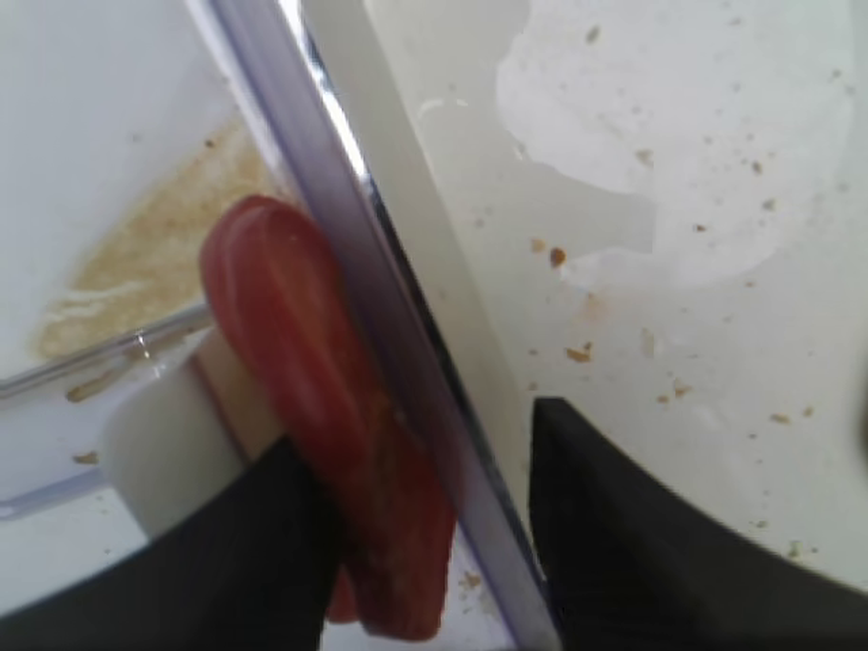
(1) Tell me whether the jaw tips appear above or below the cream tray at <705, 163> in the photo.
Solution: below
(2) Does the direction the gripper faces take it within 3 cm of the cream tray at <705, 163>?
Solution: nope
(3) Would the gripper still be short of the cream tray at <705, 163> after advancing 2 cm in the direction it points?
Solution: yep
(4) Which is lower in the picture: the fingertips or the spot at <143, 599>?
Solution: the spot at <143, 599>
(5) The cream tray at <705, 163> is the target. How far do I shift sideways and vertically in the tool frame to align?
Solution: right by 5.6 cm, then up by 4.5 cm
